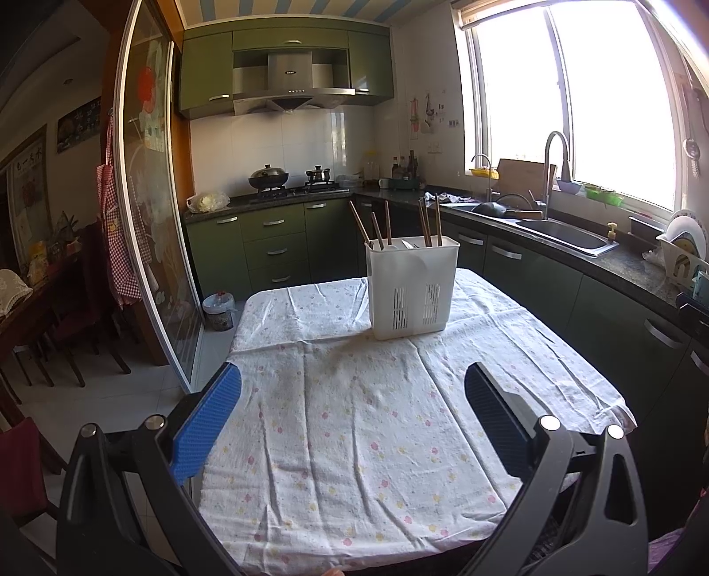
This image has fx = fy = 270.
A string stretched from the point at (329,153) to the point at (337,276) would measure 4 feet.
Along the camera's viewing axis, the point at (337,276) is 7 feet out.
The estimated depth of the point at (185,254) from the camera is 5 feet.
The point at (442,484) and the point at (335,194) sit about 6 feet from each other.
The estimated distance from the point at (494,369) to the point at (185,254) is 6 feet.
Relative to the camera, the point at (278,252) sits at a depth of 6 feet.
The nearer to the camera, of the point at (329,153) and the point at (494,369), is the point at (494,369).
